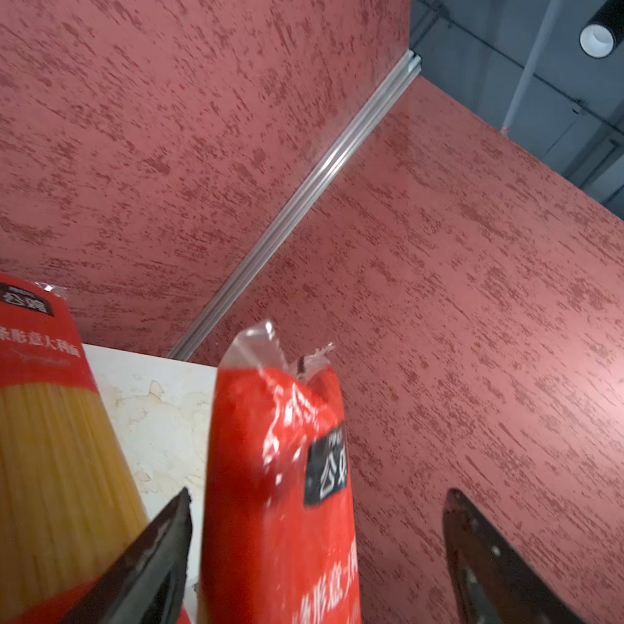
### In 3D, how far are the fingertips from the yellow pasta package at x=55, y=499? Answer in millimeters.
148 mm.

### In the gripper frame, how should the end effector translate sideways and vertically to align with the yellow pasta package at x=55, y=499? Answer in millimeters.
125 mm to the left, 63 mm down.

